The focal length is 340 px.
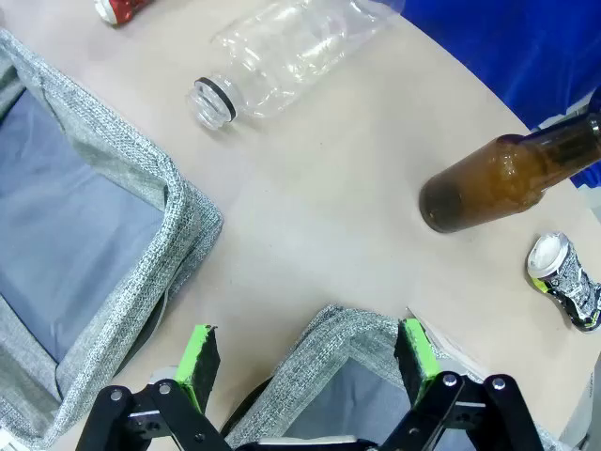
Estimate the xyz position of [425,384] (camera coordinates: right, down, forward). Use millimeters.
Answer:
(39, 48, 95)

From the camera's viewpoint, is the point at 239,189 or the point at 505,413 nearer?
the point at 505,413

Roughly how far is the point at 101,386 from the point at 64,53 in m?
0.332

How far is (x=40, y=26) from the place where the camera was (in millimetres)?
265

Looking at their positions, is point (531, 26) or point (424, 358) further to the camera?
point (531, 26)

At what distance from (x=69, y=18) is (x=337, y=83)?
0.325m

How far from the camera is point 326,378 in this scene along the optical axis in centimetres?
25.2

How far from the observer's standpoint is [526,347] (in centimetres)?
29.7

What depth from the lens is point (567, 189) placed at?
33.9 centimetres

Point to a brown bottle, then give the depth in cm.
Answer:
(498, 179), 19.3 cm

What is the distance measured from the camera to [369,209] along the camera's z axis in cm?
29.0

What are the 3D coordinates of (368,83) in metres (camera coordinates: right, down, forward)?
(0.067, -0.148, 0.309)

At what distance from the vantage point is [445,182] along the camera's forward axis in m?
0.254

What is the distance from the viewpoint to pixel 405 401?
26.1 centimetres

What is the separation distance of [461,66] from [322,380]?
36.6 centimetres

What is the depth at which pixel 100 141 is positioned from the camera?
0.555 feet

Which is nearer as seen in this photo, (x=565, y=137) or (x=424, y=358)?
(x=424, y=358)

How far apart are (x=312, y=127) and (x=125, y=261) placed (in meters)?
0.197
